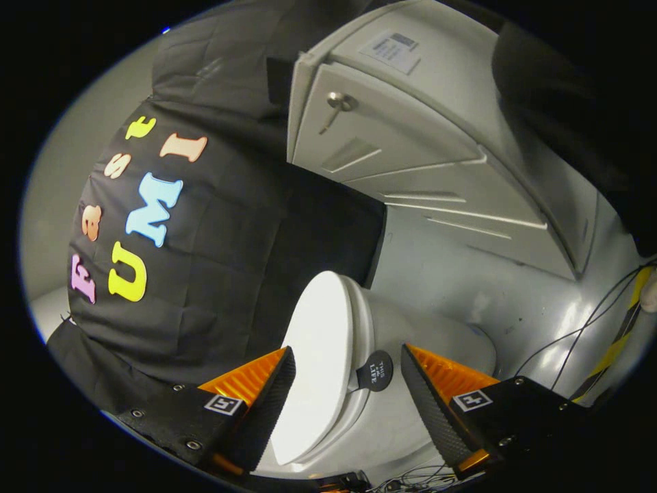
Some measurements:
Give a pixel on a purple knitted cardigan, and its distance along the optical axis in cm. I don't see any purple knitted cardigan in this image.
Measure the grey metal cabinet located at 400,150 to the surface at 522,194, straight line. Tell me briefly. Approximately 12.0 cm.
